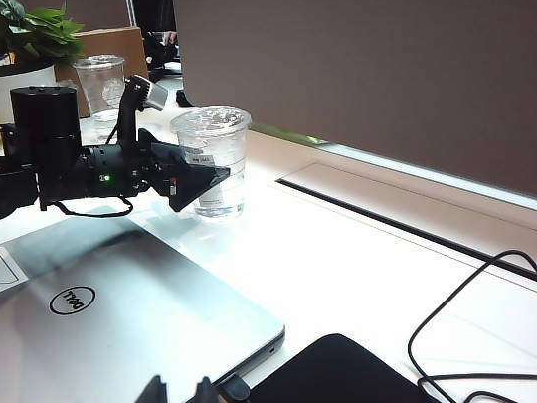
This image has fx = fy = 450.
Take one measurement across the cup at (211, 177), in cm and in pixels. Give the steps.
Physical size ≈ 13.6 cm
Opposite edges: (211, 106), (211, 217)
Size in the image = 217 - 106 = 111 px
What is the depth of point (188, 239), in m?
0.532
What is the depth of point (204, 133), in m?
0.499
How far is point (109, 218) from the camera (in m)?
0.556
